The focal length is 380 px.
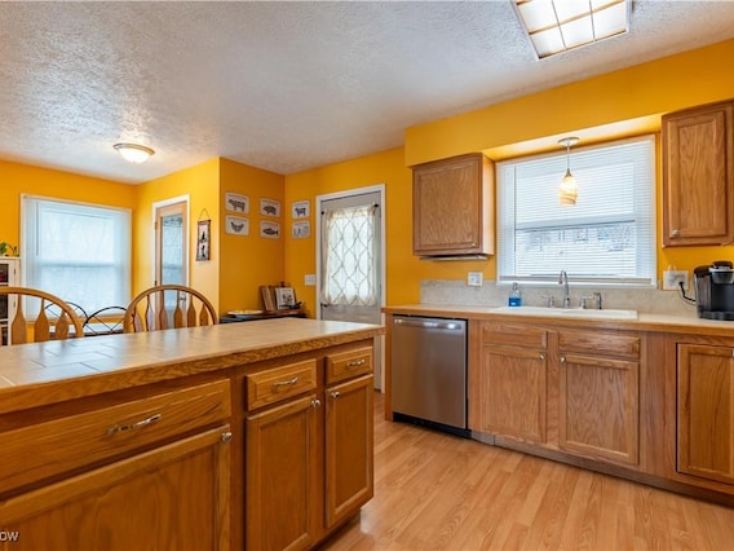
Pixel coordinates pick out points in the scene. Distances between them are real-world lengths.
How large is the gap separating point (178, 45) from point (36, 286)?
3834mm

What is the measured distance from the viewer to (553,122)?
260 cm

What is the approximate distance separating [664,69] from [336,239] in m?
3.03

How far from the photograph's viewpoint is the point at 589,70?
2.40 meters

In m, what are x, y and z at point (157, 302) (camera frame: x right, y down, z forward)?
(-2.57, 0.32, 4.58)

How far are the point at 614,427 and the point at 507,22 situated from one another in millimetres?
2261

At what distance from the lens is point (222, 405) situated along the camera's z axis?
116cm

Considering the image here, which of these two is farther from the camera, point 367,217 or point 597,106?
point 367,217

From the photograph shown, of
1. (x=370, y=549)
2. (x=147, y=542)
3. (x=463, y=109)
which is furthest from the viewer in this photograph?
(x=463, y=109)

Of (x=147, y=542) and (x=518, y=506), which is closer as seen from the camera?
(x=147, y=542)

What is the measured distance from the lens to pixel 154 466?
3.28ft

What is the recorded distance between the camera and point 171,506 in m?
1.04

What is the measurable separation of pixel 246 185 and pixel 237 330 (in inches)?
119

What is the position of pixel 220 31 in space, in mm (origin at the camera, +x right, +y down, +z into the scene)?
(-778, -1288, 1991)

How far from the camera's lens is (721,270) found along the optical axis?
6.77 feet

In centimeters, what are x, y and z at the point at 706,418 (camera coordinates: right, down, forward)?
(170, 72, 193)

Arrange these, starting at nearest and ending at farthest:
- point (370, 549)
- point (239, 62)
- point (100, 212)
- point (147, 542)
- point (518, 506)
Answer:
point (147, 542), point (370, 549), point (518, 506), point (239, 62), point (100, 212)

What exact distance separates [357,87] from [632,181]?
1996 mm

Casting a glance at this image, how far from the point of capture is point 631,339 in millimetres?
2124

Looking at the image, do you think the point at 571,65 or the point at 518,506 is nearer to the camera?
the point at 518,506

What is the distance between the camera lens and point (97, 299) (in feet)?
15.9

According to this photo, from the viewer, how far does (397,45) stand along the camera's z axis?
2119mm

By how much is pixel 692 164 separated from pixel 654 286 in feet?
2.56
